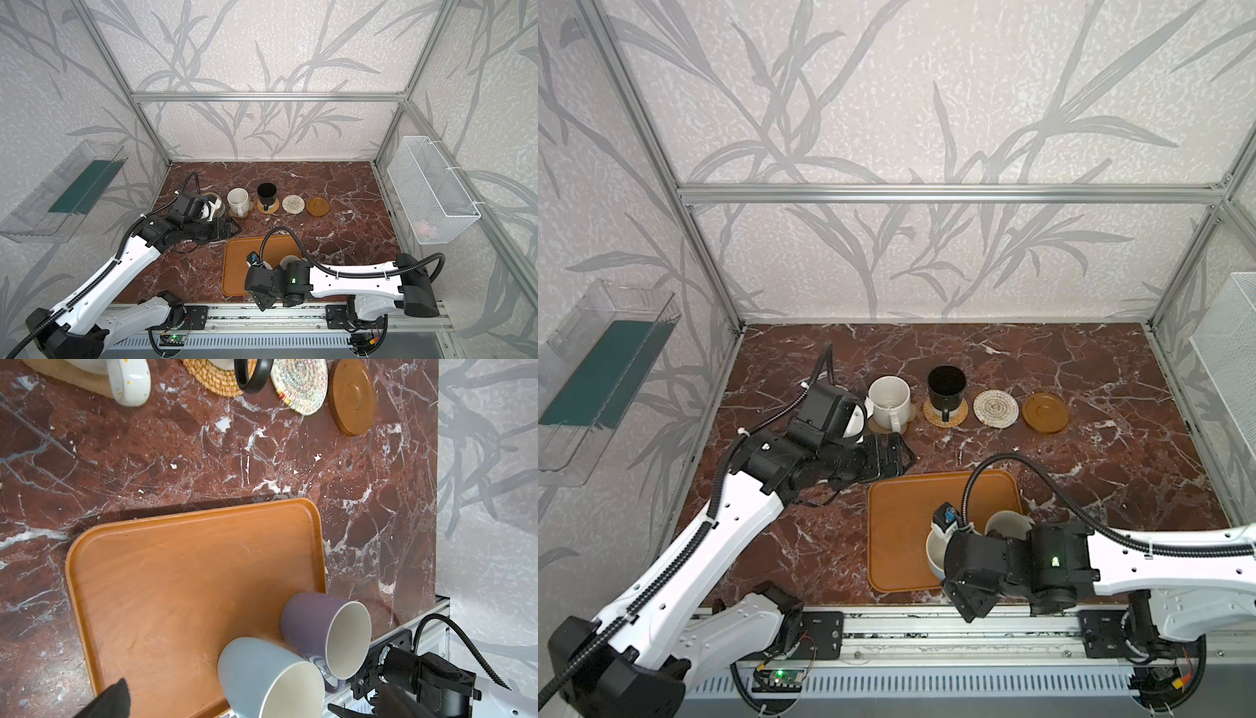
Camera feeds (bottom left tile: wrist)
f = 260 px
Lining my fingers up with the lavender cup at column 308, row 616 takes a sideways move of 7.1 centimetres right.
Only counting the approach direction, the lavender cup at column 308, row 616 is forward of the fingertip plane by 18.8 centimetres.
